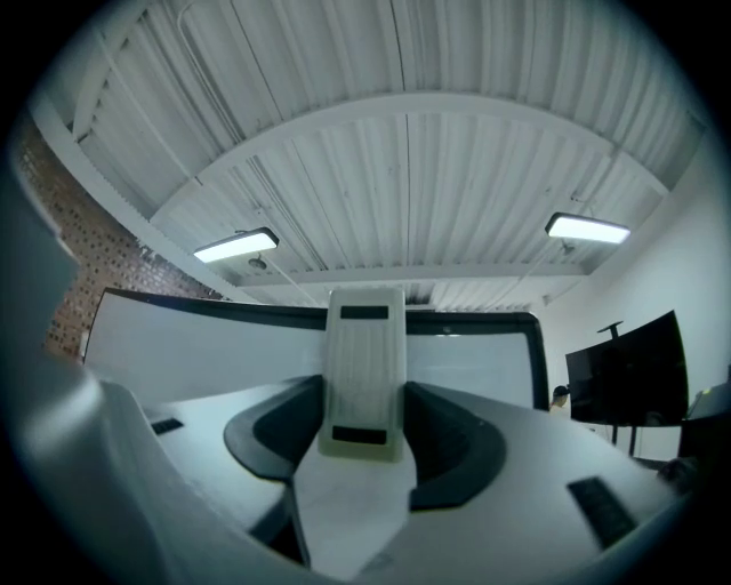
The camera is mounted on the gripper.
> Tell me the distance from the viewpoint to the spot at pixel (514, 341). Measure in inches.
4.8
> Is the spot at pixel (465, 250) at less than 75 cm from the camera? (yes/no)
no
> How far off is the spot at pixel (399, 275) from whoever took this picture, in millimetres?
2158
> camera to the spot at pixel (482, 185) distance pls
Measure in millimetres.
1088
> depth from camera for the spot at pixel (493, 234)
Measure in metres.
1.524
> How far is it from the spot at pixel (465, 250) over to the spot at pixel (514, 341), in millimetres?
2045
